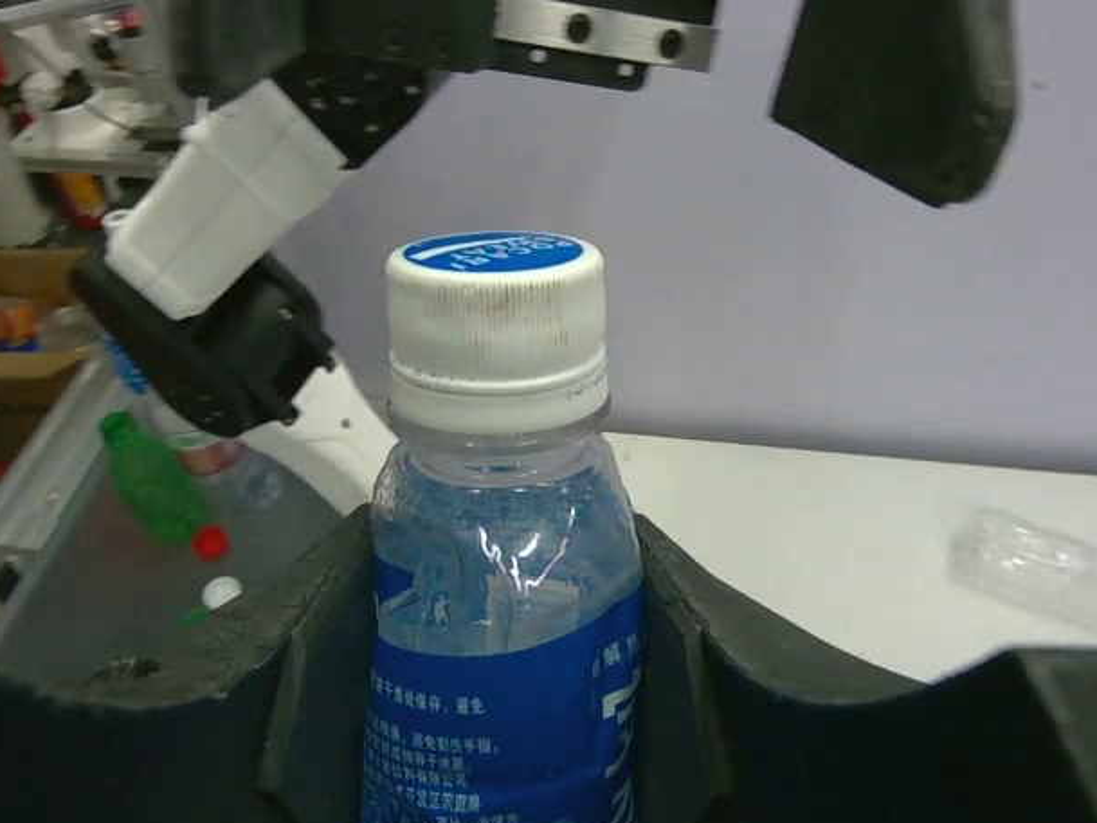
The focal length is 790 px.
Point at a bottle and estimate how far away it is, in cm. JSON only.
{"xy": [508, 577], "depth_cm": 10.0}
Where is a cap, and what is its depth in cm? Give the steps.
Position in the image: (498, 301)
Endpoints: (392, 337), (604, 329)
Apparent span = √((604 - 392)² + (337 - 329)²) = 212 px
Real span ≈ 2.7 cm
Depth = focal length · real span / apparent span = 790 · 2.7 / 212 = 10.1 cm
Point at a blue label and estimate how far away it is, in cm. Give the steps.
Position in the image: (492, 251)
Endpoints: (404, 253), (582, 253)
Apparent span = 582 - 404 = 178 px
Real span ≈ 2.4 cm
Depth = focal length · real span / apparent span = 790 · 2.4 / 178 = 10.7 cm
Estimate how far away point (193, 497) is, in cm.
76.1
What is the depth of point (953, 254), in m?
0.63
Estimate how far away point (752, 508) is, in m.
0.78
